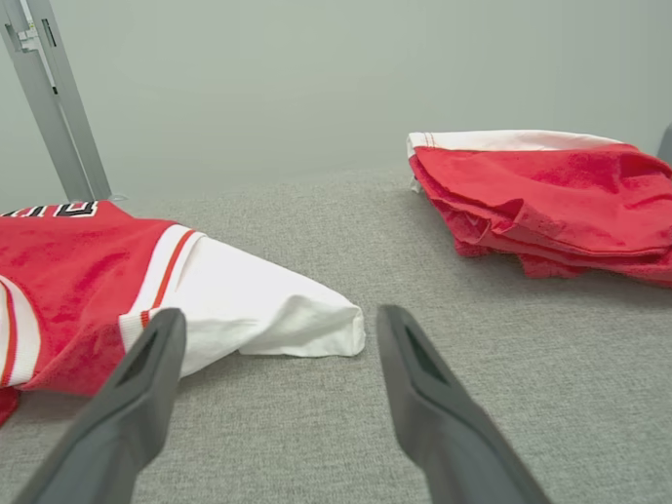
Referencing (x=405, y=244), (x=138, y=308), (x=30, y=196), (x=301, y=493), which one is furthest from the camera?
(x=30, y=196)

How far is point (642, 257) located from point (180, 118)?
63.6cm

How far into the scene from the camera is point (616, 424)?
21.1cm

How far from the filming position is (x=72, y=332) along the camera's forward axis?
0.665 feet

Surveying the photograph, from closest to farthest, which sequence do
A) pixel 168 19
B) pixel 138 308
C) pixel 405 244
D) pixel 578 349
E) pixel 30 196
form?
pixel 138 308 < pixel 578 349 < pixel 405 244 < pixel 168 19 < pixel 30 196

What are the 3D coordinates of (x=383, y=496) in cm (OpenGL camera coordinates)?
(1.8, -9.3, -18.2)

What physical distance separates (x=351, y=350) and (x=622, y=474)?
0.117 m

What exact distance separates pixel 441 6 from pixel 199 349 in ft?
2.215

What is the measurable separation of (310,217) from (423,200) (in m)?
0.088

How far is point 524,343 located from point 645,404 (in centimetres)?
5.3

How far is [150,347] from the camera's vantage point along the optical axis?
0.299 ft

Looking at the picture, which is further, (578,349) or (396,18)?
(396,18)

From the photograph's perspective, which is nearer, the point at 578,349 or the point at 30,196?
the point at 578,349

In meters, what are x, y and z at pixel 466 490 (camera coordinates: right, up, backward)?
(0.019, -0.034, -0.070)

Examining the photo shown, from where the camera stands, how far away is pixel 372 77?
75.2cm

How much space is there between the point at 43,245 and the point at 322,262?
0.165 metres

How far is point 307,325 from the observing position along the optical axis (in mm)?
231

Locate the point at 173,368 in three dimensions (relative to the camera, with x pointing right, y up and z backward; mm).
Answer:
(-32, -23, -91)

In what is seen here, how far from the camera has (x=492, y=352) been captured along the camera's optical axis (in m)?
0.244

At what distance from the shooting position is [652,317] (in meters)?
0.268

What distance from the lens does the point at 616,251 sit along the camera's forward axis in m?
0.260

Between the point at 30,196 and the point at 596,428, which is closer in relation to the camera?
the point at 596,428

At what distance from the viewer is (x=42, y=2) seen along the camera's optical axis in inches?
23.84
